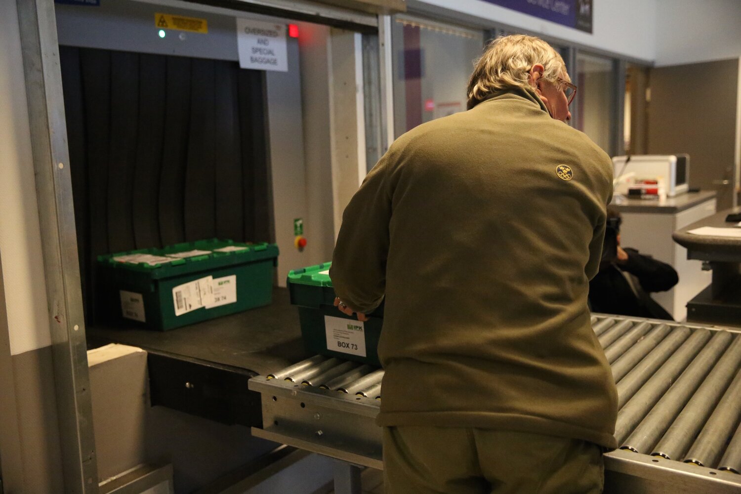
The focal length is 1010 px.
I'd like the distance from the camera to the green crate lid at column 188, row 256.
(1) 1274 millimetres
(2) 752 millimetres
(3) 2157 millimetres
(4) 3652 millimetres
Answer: 4
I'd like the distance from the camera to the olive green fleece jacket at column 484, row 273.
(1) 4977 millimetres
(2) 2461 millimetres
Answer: 2
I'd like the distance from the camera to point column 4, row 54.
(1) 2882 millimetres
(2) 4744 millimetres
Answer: 1
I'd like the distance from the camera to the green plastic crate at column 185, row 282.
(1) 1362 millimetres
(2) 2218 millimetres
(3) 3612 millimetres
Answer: 3
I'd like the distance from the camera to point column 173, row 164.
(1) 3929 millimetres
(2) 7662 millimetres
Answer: 1
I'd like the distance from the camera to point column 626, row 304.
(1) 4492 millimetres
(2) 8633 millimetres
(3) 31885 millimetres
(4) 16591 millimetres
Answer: 1
